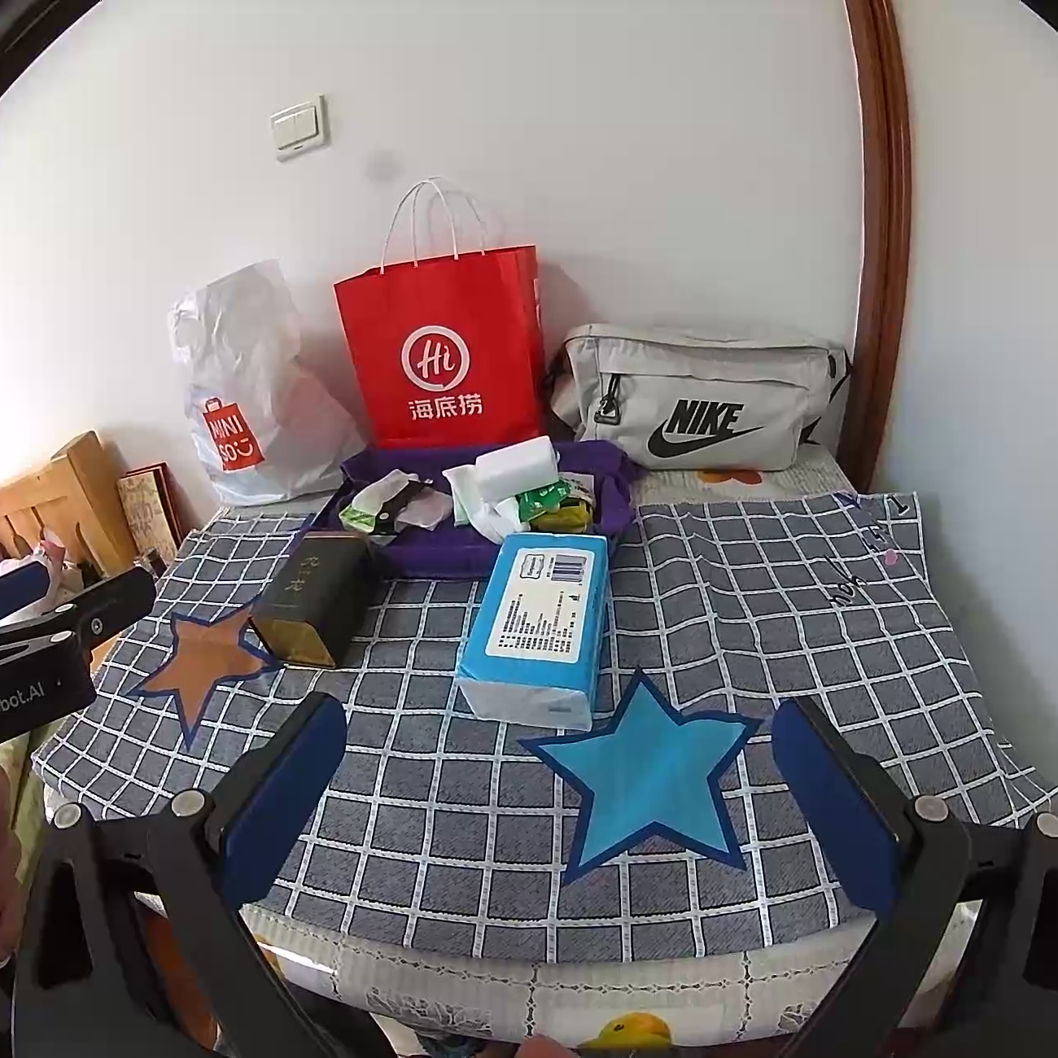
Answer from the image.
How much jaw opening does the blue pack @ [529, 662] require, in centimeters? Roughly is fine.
9 centimeters
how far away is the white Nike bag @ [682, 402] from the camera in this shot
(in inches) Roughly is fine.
22 inches
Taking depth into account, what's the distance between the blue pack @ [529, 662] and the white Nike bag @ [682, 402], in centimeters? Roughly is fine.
38 centimeters
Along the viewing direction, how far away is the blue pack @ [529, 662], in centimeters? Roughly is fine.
33 centimeters
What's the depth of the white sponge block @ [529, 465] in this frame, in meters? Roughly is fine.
0.49 meters
